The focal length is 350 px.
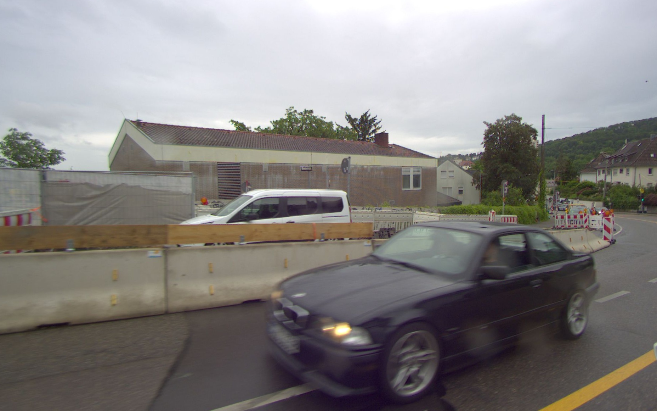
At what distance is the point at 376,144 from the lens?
35.7 meters

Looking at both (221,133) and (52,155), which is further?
(52,155)

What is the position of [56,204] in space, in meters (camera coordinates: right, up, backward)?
(-6.78, 0.01, -8.80)

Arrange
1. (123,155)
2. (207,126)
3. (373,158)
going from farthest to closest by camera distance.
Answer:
(373,158)
(207,126)
(123,155)

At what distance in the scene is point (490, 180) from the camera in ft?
177

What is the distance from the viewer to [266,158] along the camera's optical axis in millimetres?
22533

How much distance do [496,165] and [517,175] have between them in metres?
3.70

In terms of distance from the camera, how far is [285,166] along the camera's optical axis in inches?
924

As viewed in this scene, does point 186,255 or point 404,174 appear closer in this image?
point 186,255

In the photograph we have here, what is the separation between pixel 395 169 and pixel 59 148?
30169 millimetres

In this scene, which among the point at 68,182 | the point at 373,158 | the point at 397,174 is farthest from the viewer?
the point at 397,174

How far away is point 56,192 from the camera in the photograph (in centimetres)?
875

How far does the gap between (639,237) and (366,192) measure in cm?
1739

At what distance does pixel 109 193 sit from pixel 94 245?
5560 millimetres

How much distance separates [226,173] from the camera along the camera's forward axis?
20835mm

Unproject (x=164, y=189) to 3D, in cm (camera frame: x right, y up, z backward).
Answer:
(-450, 42, -965)

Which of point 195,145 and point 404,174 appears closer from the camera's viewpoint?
point 195,145

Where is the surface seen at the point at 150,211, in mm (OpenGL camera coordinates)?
(-4853, -171, -9600)

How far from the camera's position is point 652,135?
71.4 m

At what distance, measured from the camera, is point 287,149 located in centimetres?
2356

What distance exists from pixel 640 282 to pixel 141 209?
11.8m

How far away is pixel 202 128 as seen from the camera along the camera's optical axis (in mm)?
24541

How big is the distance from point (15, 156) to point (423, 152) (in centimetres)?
3739
